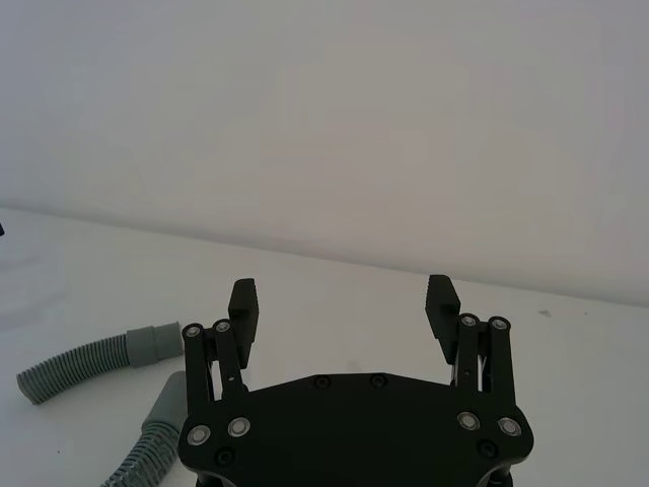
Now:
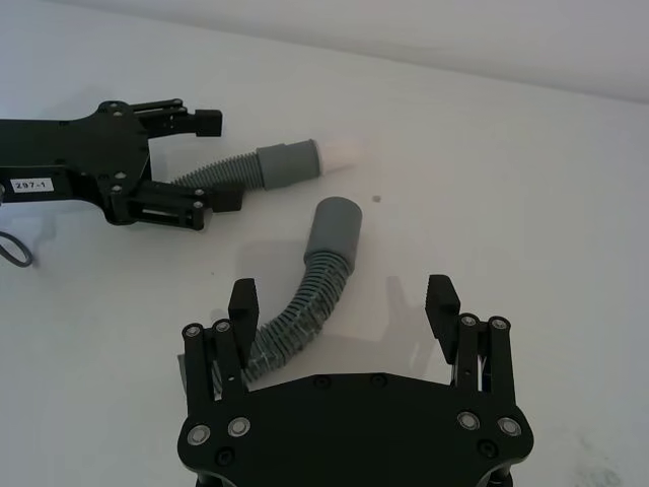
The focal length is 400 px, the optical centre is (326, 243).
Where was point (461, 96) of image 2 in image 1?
[319, 279]
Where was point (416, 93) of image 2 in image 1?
[281, 278]
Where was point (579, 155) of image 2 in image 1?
[408, 325]
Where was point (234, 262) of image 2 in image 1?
[76, 436]
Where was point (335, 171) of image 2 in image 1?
hidden
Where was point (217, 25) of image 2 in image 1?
[132, 222]
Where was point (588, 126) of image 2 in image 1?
[419, 301]
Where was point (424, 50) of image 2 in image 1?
[297, 242]
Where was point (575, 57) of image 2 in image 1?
[407, 248]
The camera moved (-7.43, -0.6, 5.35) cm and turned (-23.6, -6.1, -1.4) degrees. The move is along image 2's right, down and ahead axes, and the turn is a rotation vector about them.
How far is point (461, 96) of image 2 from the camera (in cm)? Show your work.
Same point in image 1: (319, 279)
Lens distortion: small
With the camera's turn undone = (319, 279) rotated by (23.6, 6.1, 1.4) degrees = (364, 110)
Disparity in x = 364 - 461 = -97 px
Pixels from centre = 364 - 326 = 38 px
Depth = (focal length × move right - pixels from centre × move ahead) / disparity = (400 × (-7.43) - 38 × 5.35) / (-97) = (-2972 - 203.3) / (-97) = -3175.3 / (-97) = 32.7 cm
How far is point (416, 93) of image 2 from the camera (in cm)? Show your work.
Same point in image 1: (281, 278)
Lens distortion: small
With the camera's turn undone = (281, 278) rotated by (23.6, 6.1, 1.4) degrees = (324, 108)
Disparity in x = 324 - 416 = -92 px
Pixels from centre = 324 - 326 = -2 px
Depth = (focal length × move right - pixels from centre × move ahead) / disparity = (400 × (-7.43) - (-2) × 5.35) / (-92) = (-2972 - (-10.7)) / (-92) = -2961.3 / (-92) = 32.2 cm
